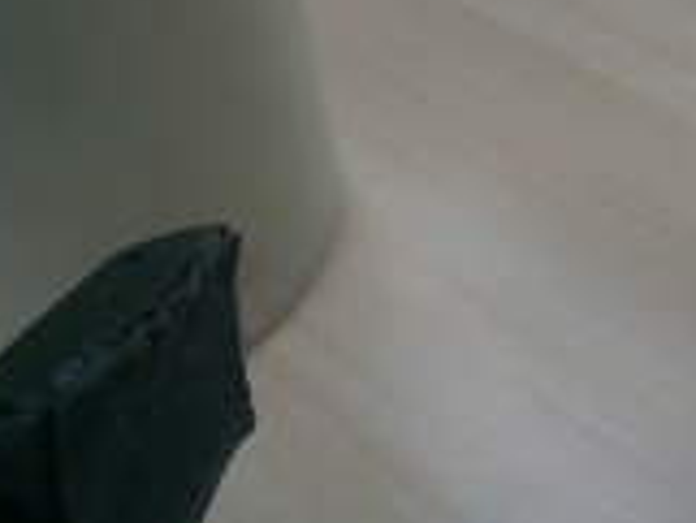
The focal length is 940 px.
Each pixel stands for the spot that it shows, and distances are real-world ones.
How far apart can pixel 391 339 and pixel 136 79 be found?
6.2 cm

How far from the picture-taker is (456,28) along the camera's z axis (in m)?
0.192

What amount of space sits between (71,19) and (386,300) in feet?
0.238

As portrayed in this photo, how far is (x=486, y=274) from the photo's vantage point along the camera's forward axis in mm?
156

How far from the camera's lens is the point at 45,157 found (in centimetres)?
11.0

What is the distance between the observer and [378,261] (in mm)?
161

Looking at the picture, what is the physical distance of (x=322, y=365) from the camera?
0.494ft

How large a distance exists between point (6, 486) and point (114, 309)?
19 millimetres

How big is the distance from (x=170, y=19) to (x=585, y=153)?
3.46 inches

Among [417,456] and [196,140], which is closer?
[196,140]

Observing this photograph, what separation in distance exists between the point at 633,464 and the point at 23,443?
0.093 meters

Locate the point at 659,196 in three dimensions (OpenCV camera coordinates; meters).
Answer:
(0.055, -0.011, 0.160)

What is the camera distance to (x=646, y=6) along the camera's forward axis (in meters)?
0.189

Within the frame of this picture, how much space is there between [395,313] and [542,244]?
0.091 feet

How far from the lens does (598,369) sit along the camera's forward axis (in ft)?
0.470

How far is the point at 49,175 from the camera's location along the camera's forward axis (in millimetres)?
110

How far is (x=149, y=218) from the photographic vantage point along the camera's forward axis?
10.2 centimetres

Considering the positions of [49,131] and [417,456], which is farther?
[417,456]

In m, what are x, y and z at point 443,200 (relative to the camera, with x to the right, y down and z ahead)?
(0.017, -0.011, 0.166)

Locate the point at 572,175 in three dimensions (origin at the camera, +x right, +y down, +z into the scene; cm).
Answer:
(4.1, -1.6, 16.6)
